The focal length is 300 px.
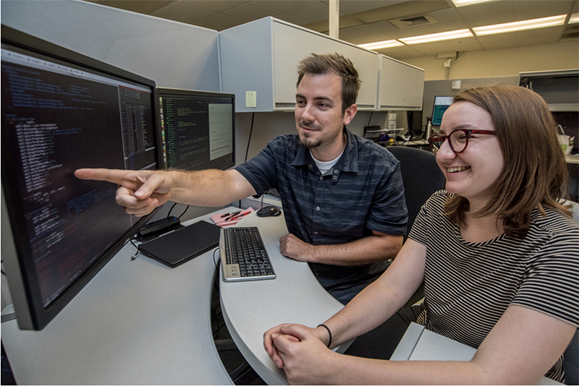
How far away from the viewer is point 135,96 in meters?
0.78

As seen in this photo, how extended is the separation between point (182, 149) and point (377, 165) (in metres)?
0.71

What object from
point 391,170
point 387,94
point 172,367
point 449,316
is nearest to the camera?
point 172,367

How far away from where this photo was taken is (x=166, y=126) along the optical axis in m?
0.99

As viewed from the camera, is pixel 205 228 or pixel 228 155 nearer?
pixel 205 228

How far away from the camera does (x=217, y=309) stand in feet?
4.84

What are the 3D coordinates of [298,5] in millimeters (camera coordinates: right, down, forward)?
(125, -2590, 4105)

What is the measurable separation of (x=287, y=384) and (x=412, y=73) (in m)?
2.89

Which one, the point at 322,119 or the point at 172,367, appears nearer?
the point at 172,367

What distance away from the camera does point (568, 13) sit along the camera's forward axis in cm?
424

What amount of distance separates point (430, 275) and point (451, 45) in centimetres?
742

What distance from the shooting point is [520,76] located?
117 inches

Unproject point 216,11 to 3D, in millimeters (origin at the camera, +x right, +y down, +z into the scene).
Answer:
(-1047, -2620, 4285)

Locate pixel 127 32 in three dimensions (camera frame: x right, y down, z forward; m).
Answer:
(-0.58, -0.57, 1.06)

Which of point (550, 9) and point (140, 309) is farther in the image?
point (550, 9)

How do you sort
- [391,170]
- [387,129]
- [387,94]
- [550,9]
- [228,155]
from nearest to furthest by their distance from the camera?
[391,170], [228,155], [387,94], [387,129], [550,9]

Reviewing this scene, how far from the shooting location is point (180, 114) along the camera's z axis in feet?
3.45

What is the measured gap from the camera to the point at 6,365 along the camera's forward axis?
1.84ft

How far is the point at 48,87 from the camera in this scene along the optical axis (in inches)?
17.2

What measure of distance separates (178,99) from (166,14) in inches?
170

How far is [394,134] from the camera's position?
3.16 m

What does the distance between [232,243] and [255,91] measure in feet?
2.57

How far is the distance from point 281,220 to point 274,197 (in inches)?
11.0
